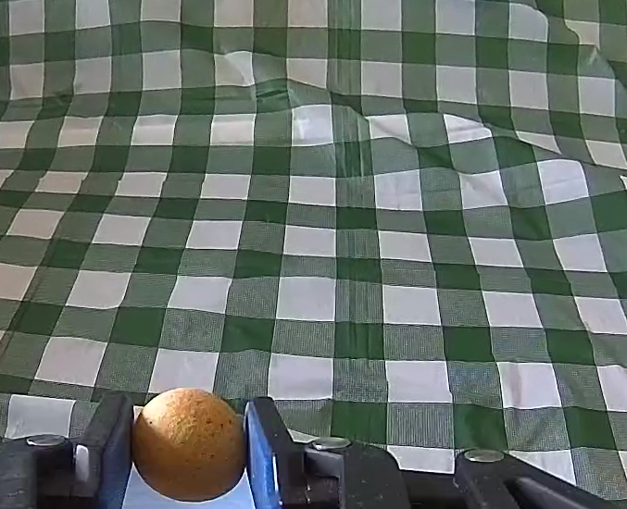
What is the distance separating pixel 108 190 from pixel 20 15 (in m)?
0.21

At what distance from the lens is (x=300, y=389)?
35.3cm

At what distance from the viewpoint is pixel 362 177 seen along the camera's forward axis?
0.51m

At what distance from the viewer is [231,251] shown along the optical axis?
436 millimetres

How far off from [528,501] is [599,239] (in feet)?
1.34

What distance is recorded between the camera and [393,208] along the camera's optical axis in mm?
488

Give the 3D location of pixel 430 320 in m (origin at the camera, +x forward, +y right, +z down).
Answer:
(0.397, 0.068, 0.038)

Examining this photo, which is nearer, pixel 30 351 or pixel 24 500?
pixel 24 500

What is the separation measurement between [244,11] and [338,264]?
25.3cm

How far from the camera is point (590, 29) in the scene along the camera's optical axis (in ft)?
1.80

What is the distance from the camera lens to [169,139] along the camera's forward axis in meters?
0.53

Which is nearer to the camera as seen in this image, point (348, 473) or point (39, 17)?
point (348, 473)

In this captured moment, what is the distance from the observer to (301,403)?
0.35 metres

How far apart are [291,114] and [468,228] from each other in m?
0.16

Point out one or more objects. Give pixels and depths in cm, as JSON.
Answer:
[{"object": "small speckled yellow-brown fruit", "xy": [189, 443], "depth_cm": 11.8}]

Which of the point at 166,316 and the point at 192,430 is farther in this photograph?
the point at 166,316

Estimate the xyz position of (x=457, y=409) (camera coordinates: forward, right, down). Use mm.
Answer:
(346, 76, 78)

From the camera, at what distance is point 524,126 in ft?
1.77
